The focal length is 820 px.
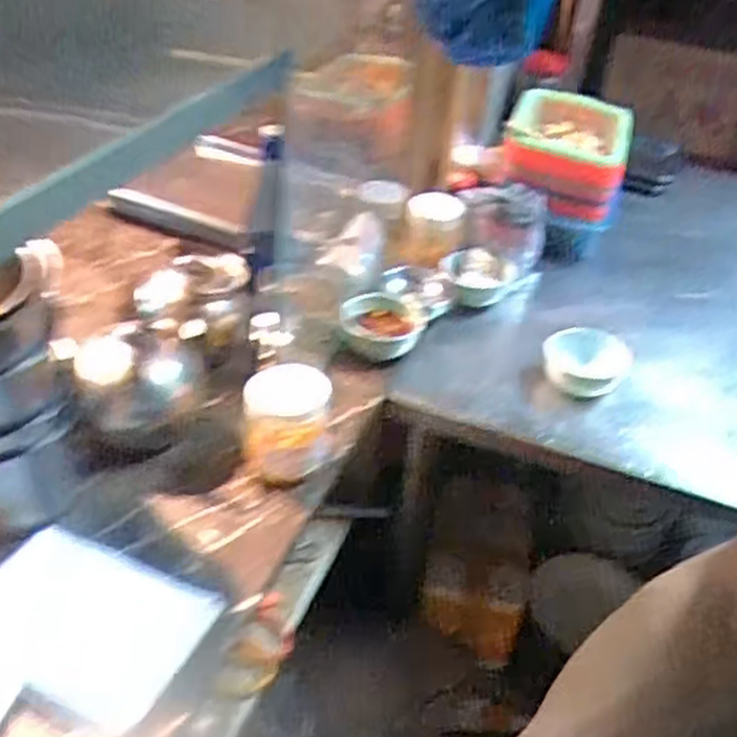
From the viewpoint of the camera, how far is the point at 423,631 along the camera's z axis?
1.265 meters

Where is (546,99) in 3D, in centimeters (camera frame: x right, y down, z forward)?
(30.5, -46.2, 140.7)

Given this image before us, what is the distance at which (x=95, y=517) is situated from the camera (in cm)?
77.8

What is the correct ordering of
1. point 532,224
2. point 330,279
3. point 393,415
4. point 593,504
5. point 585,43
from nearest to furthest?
point 393,415 → point 330,279 → point 532,224 → point 593,504 → point 585,43

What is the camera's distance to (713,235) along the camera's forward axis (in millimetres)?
1534

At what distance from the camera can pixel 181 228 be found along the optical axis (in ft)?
3.954

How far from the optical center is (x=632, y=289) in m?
1.332

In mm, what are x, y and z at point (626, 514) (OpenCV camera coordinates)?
(438, 248, 1382)

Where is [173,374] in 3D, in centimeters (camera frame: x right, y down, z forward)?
(-20.4, 0.7, 85.7)

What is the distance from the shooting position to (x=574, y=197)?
1.282m

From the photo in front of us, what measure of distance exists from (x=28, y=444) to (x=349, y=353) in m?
0.414

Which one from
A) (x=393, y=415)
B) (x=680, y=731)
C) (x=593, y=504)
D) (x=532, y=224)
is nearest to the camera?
(x=680, y=731)

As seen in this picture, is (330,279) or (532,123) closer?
(330,279)

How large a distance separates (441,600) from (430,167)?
0.776 metres

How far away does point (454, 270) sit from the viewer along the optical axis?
1172mm

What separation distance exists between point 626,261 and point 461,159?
322 mm

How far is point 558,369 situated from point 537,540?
0.425 metres

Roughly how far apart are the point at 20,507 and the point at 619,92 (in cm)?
153.2

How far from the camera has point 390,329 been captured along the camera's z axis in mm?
1063

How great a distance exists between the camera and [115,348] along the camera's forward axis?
2.683 feet

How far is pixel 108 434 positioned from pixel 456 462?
1.646ft

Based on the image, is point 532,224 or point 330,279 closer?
point 330,279

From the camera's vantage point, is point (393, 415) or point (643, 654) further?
point (393, 415)
